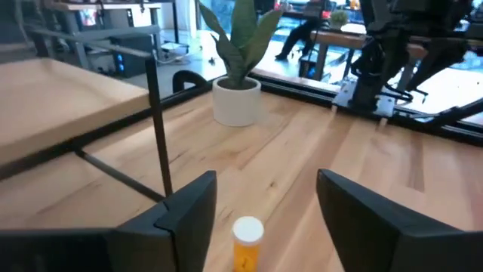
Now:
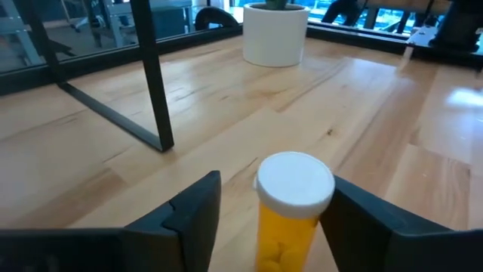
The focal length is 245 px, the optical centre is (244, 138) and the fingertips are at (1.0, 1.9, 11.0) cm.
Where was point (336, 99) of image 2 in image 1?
[279, 155]
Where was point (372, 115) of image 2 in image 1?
[301, 168]
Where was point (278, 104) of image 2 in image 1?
[239, 163]
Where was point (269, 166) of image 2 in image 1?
[238, 224]
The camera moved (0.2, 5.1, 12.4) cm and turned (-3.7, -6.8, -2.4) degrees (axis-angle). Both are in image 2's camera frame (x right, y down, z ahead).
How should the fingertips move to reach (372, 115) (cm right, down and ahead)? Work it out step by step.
Match in image 1: (301, 168)
Lens distortion: small
Corrected for the turn = (301, 168) rotated by (3.7, 6.8, 2.4) degrees = (331, 156)
Disparity in x = 331 − 372 = -41 px
Pixels from centre = 331 − 244 = 87 px
Depth = (focal length × move right − pixels from centre × move ahead) / disparity = (245 × 0.2 − 87 × 12.4) / (-41) = (49 − 1078.8) / (-41) = -1029.8 / (-41) = 25.1 cm
Right of the camera ≈ 13.3 cm
Down from the camera ≈ -2.4 cm
From the fingertips = (right, down, depth) − fingertips = (13.3, -2.4, 25.1) − (1.0, 1.9, 11.0) = (12.3, -4.3, 14.1) cm
Between the fingers? no
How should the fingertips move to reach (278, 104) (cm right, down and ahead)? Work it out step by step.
Match in image 1: (239, 163)
Lens distortion: small
Corrected for the turn = (239, 163) rotated by (3.7, 6.8, 2.4) degrees = (267, 148)
Disparity in y = 148 − 104 = 44 px
Pixels from centre = 148 − 138 = 10 px
Depth = (focal length × move down − pixels from centre × move ahead) / disparity = (245 × 5.1 − 10 × 12.4) / 44 = (1249.5 − 124) / 44 = 1125.5 / 44 = 25.6 cm
Right of the camera = (x − centre x) × depth / focal length = (278 − 244) × 25.6 / 245 = 3.6 cm
Down from the camera = (y − centre y) × depth / focal length = (104 − 138) × 25.6 / 245 = -3.6 cm
From the fingertips = (right, down, depth) − fingertips = (3.6, -3.6, 25.6) − (1.0, 1.9, 11.0) = (2.6, -5.5, 14.6) cm
Between the fingers? no
